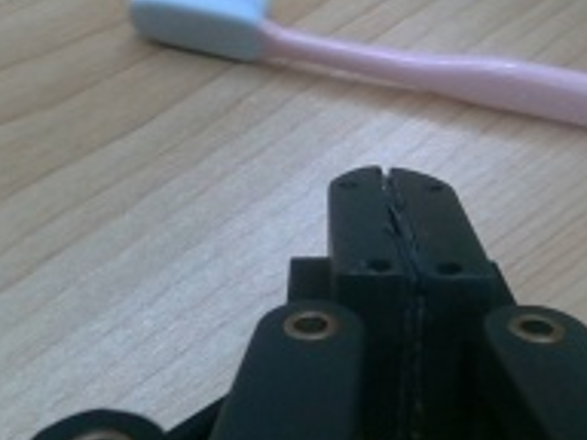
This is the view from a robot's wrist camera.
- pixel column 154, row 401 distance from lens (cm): 11.7
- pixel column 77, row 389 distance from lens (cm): 11.7
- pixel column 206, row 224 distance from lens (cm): 13.1
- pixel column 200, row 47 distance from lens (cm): 14.5
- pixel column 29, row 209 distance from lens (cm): 13.0
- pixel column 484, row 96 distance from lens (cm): 14.7
